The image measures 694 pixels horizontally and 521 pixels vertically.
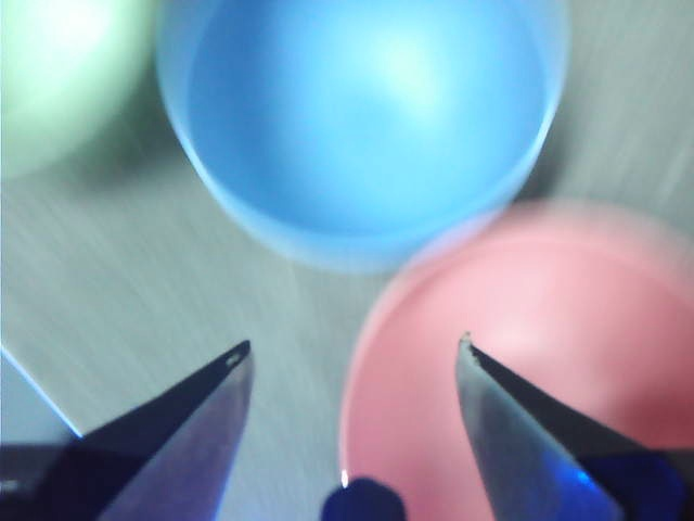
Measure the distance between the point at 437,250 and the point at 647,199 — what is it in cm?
13.5

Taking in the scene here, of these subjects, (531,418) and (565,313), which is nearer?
(531,418)

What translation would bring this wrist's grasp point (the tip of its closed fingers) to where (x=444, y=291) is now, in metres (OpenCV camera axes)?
(0.039, -0.012, 0.082)

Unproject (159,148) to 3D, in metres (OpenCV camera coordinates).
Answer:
(-0.104, -0.059, 0.260)

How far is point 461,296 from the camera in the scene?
0.733 ft

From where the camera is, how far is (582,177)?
254 millimetres

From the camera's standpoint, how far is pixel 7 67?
26.9 centimetres

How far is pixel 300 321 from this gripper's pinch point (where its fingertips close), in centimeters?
11.2

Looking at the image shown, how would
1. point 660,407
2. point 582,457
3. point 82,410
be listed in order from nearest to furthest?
point 582,457, point 660,407, point 82,410

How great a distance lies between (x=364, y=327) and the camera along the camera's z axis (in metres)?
0.24

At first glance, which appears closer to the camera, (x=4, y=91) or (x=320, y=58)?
(x=320, y=58)

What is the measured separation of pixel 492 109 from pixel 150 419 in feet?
0.61

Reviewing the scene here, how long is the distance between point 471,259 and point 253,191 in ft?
0.31

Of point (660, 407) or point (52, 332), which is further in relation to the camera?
point (52, 332)

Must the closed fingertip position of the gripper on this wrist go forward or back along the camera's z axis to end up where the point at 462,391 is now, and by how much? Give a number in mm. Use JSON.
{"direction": "back", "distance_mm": 24}

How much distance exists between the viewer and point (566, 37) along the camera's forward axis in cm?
26.6

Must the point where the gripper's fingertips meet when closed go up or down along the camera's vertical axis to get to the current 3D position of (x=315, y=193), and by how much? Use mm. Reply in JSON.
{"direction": "up", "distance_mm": 55}

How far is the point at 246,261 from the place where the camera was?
0.817 ft

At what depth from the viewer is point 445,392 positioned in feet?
0.77

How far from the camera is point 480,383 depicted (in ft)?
0.32

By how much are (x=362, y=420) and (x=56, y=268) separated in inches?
6.83

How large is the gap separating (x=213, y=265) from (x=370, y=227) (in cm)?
9.6

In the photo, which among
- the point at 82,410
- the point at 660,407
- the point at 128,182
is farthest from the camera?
the point at 128,182

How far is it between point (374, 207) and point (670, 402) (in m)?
0.15

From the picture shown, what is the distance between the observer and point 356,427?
20.5 cm

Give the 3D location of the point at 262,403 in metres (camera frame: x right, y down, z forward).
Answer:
(-0.045, 0.070, 0.236)

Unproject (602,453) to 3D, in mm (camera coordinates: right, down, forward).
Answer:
(33, 26, 65)
